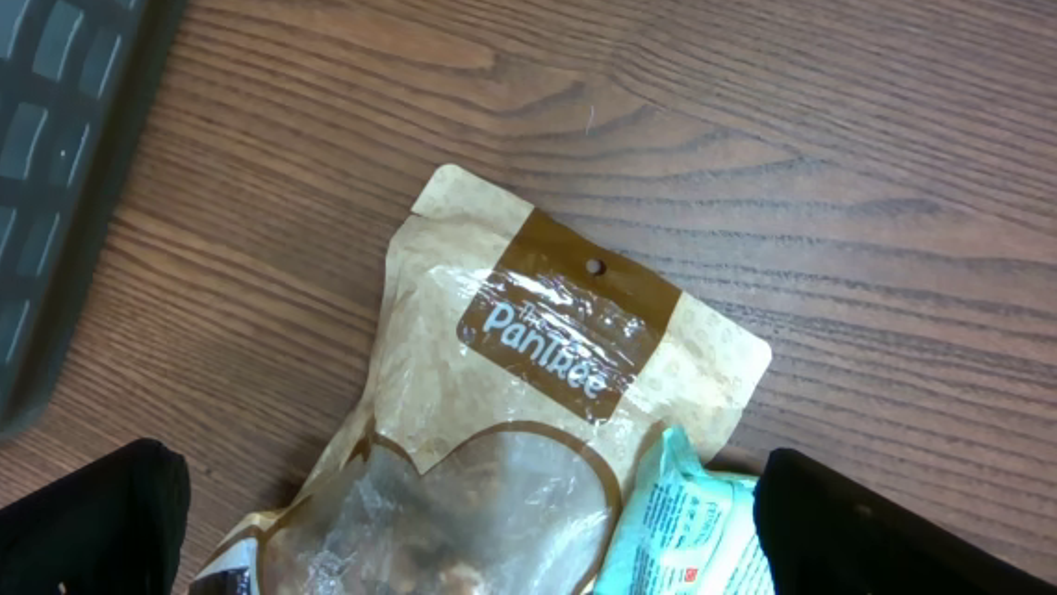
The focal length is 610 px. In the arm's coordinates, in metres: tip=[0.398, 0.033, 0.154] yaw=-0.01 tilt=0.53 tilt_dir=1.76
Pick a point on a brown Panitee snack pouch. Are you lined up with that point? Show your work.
Brown Panitee snack pouch: pixel (547, 353)
Where the gripper would land: (503, 371)
Offset right in the picture ≈ 0.017 m
Offset up in the picture ≈ 0.007 m
Picture right, in the arm's axes = (cos(yaw), sin(yaw)) = (cos(-0.01), sin(-0.01)) = (1.000, -0.010)
Picture up, in the arm's axes = (-sin(yaw), cos(yaw)) = (0.010, 1.000)
Move = offset right × picture right + offset up × picture up = 0.017 × (1.000, -0.010) + 0.007 × (0.010, 1.000) = (0.017, 0.007) m
New position = tip + move = (0.398, 0.033) + (0.017, 0.007) = (0.415, 0.040) m
Distance to move = √(0.017² + 0.007²) = 0.018 m
Lined up (within 0.02 m)? 0.018 < 0.02, so yes
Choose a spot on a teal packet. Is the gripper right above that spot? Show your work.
Teal packet: pixel (683, 551)
Where the gripper would land: (503, 371)
Offset right in the picture ≈ 0.065 m
Offset up in the picture ≈ -0.061 m
Picture right, in the arm's axes = (cos(yaw), sin(yaw)) = (cos(-0.01), sin(-0.01)) = (1.000, -0.010)
Picture up, in the arm's axes = (-sin(yaw), cos(yaw)) = (0.010, 1.000)
Move = offset right × picture right + offset up × picture up = 0.065 × (1.000, -0.010) + (-0.061) × (0.010, 1.000) = (0.064, -0.062) m
New position = tip + move = (0.398, 0.033) + (0.064, -0.062) = (0.462, -0.029) m
Distance to move = √(0.064² + (-0.062)²) = 0.089 m
Lined up (within 0.02 m)? 0.089 ≥ 0.02, so no
